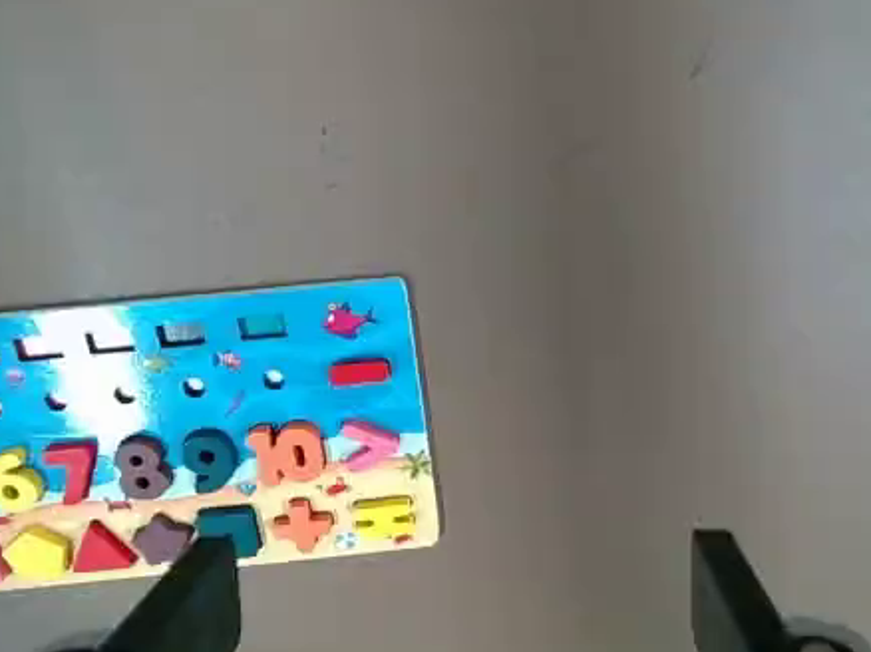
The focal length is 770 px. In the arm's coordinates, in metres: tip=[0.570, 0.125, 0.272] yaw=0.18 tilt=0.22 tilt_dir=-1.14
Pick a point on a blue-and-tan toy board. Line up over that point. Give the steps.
Blue-and-tan toy board: at (62, 446)
Going straight down, the gripper lands at: (470, 204)
Gap right in the image ≈ -0.236 m
Gap up in the image ≈ -0.135 m
Image right, in the arm's axes = (cos(yaw), sin(yaw)) = (cos(0.18), sin(0.18)) = (0.984, 0.179)
Image up, in the arm's axes = (-sin(yaw), cos(yaw)) = (-0.179, 0.984)
Move = gap right × image right + gap up × image up = -0.236 × (0.984, 0.179) + (-0.135) × (-0.179, 0.984) = (-0.208, -0.175) m
Target = tip + move = (0.570, 0.125) + (-0.208, -0.175) = (0.362, -0.050) m
Length of the move = √((-0.208)² + (-0.175)²) = 0.272 m
Already lined up (within 0.02 m)? 0.272 ≥ 0.02, so no
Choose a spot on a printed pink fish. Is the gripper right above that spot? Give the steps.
Printed pink fish: at (345, 323)
Going straight down, the gripper lands at: (470, 204)
Gap right in the image ≈ -0.071 m
Gap up in the image ≈ -0.064 m
Image right, in the arm's axes = (cos(yaw), sin(yaw)) = (cos(0.18), sin(0.18)) = (0.984, 0.179)
Image up, in the arm's axes = (-sin(yaw), cos(yaw)) = (-0.179, 0.984)
Move = gap right × image right + gap up × image up = -0.071 × (0.984, 0.179) + (-0.064) × (-0.179, 0.984) = (-0.058, -0.076) m
Target = tip + move = (0.570, 0.125) + (-0.058, -0.076) = (0.512, 0.049) m
Length of the move = √((-0.058)² + (-0.076)²) = 0.096 m
Lined up (within 0.02 m)? 0.096 ≥ 0.02, so no
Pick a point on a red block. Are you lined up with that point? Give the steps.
Red block: at (358, 370)
Going straight down, the gripper lands at: (470, 204)
Gap right in the image ≈ -0.065 m
Gap up in the image ≈ -0.092 m
Image right, in the arm's axes = (cos(yaw), sin(yaw)) = (cos(0.18), sin(0.18)) = (0.984, 0.179)
Image up, in the arm's axes = (-sin(yaw), cos(yaw)) = (-0.179, 0.984)
Move = gap right × image right + gap up × image up = -0.065 × (0.984, 0.179) + (-0.092) × (-0.179, 0.984) = (-0.047, -0.102) m
Target = tip + move = (0.570, 0.125) + (-0.047, -0.102) = (0.523, 0.023) m
Length of the move = √((-0.047)² + (-0.102)²) = 0.112 m
Lined up (within 0.02 m)? 0.112 ≥ 0.02, so no
